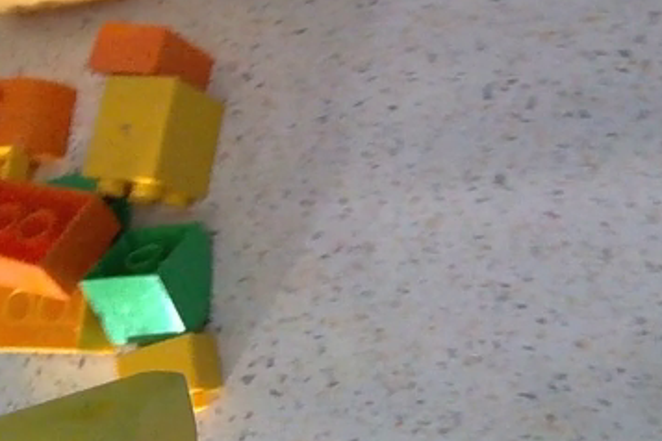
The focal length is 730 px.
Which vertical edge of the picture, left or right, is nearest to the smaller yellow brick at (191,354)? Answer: left
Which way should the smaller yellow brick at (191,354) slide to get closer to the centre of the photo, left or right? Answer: right
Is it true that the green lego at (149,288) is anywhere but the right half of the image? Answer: yes
